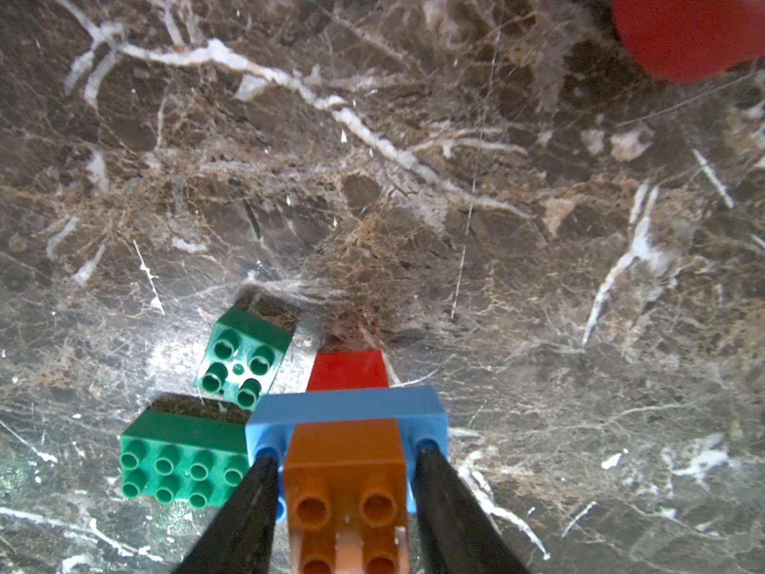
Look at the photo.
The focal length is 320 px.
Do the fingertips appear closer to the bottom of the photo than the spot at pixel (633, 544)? no
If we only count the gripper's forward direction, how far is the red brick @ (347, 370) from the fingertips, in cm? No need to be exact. around 5 cm
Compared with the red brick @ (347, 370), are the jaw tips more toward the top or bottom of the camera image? bottom
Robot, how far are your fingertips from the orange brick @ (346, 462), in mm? around 13 mm
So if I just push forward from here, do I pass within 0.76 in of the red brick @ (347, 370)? yes
